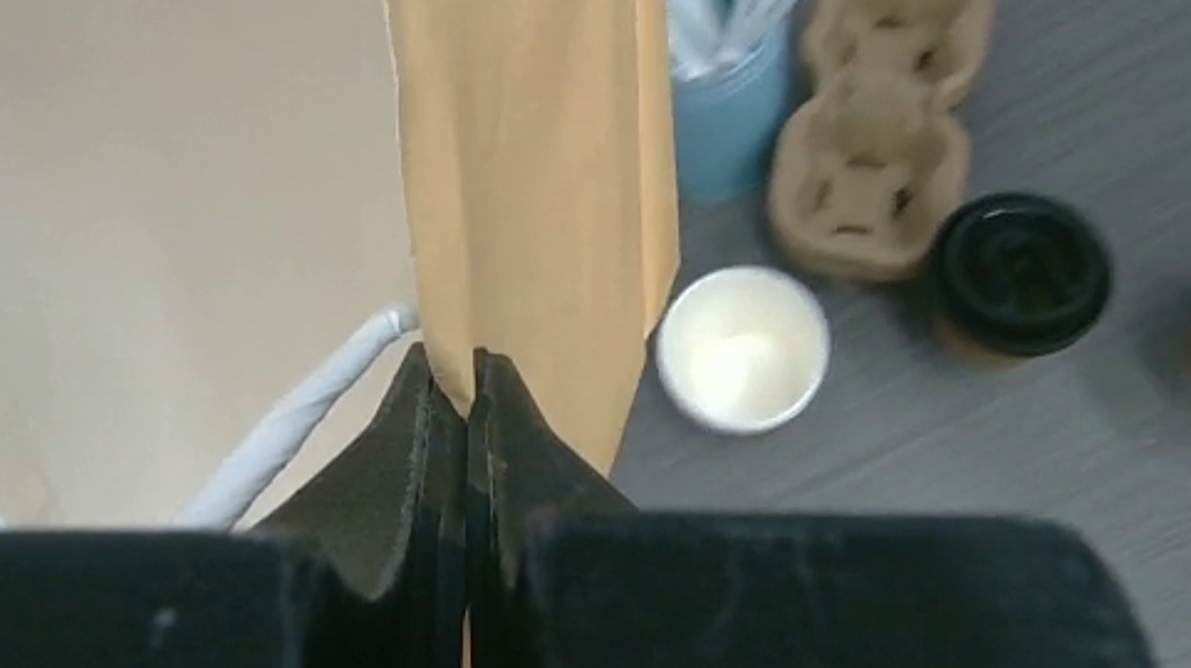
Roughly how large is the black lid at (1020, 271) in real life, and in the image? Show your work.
Physical size ≈ 8.7 cm
Edges: (1020, 194), (1020, 355)
Size in the image = 355 - 194 = 161 px
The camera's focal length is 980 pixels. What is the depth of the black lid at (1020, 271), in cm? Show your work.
Distance from the camera = focal length * physical size / size in the image = 980 * 8.7 / 161 = 53.0 cm
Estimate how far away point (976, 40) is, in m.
0.59
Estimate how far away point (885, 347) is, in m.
0.60
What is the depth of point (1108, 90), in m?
0.62
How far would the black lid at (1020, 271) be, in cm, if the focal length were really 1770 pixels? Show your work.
Distance from the camera = focal length * physical size / size in the image = 1770 * 8.7 / 161 = 95.6 cm
